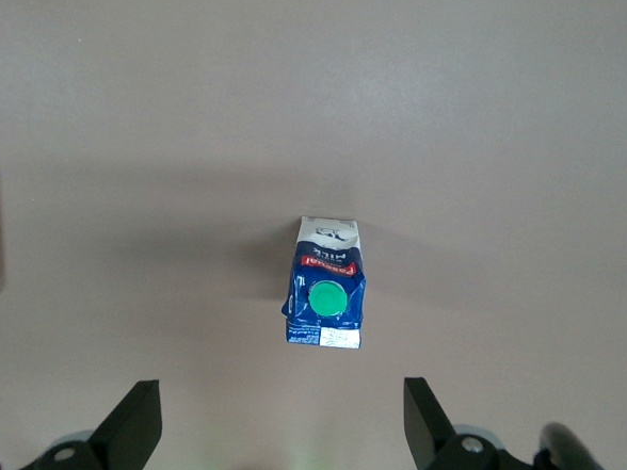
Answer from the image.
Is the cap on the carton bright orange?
No, the cap is green.

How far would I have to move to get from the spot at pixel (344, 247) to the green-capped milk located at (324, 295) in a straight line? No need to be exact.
about 97 mm

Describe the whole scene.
A small blue and white carton with a round green cap sits near the middle of a plain pale surface. Two dark gripper fingers reach in from the bottom corners, and soft shadows fall on either side of the carton.

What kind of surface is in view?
It is a plain, smooth, light grey surface with some soft shadows on it.

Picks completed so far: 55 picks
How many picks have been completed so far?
55 picks

